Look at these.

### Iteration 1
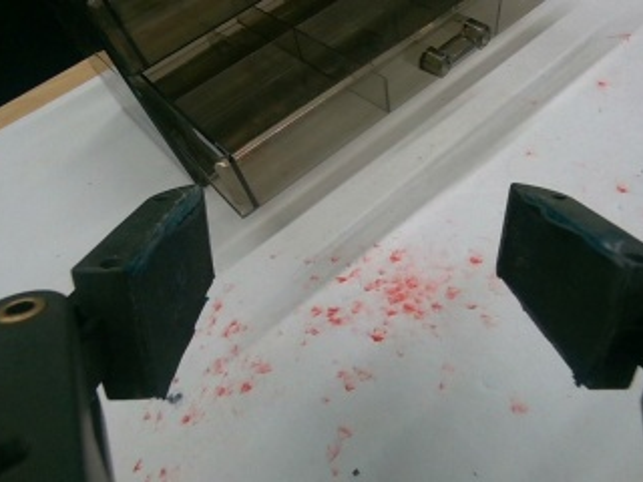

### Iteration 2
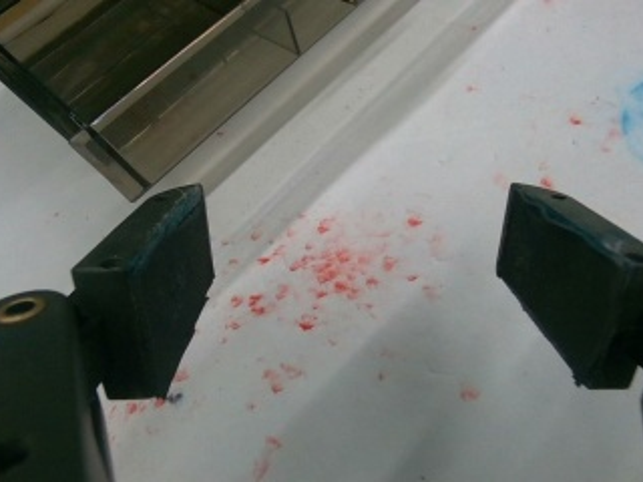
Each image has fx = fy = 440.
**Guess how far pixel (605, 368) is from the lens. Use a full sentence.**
Pixel (605, 368) appears at a camera distance of 7.7 centimeters.

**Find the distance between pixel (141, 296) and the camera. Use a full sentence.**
Pixel (141, 296) has a depth from the camera of 7.6 centimeters.

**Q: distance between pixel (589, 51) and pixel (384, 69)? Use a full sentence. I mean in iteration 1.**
Measured point to point, pixel (589, 51) and pixel (384, 69) are 13.8 centimeters apart.

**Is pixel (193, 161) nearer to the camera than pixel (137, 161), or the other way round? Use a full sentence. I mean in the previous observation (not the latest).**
The nearer to the camera, of pixel (137, 161) and pixel (193, 161), is pixel (193, 161).

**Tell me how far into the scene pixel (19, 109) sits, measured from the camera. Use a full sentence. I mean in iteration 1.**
Along the camera's viewing axis, pixel (19, 109) is 38.9 centimeters out.

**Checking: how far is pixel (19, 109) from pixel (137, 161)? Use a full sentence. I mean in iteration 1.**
A straight line from pixel (19, 109) to pixel (137, 161) would be 20.6 centimeters long.

